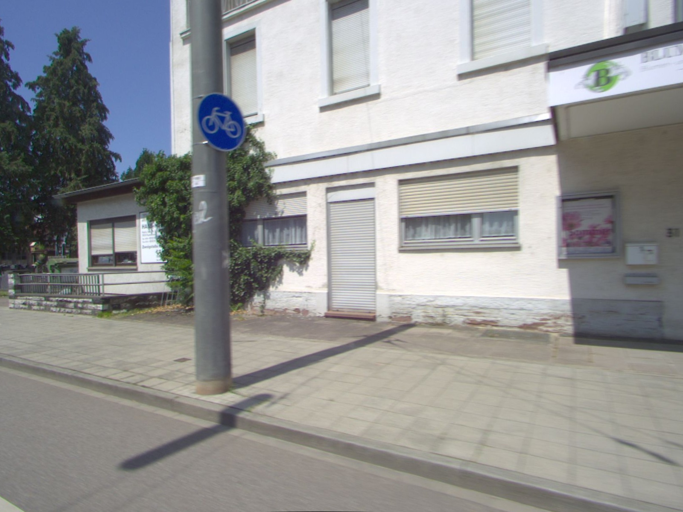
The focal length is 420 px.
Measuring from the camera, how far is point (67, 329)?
840 cm

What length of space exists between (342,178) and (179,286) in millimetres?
5189

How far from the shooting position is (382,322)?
27.7 feet

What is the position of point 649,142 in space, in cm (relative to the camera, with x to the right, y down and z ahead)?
(458, -162, 656)

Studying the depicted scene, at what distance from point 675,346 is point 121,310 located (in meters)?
11.2

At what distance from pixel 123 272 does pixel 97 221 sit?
212 centimetres

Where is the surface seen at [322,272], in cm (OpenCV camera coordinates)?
(-43, 36, 927)

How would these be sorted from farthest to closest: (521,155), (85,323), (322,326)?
1. (85,323)
2. (322,326)
3. (521,155)

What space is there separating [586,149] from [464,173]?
1.89m

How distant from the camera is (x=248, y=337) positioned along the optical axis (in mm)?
7466

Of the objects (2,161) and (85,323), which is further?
(2,161)

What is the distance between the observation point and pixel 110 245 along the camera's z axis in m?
13.2

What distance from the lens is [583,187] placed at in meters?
6.95

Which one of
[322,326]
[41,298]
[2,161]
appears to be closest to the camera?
[322,326]

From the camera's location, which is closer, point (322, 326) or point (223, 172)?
point (223, 172)

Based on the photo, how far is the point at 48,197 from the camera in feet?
86.2

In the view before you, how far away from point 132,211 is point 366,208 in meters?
7.87

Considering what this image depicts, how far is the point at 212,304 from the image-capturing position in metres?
4.41

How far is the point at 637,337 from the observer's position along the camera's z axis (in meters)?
6.55

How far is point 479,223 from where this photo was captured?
25.5 ft

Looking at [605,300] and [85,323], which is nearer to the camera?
[605,300]

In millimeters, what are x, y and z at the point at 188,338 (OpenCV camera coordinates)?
(-2767, 1431, 7384)

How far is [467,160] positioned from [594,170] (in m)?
1.97
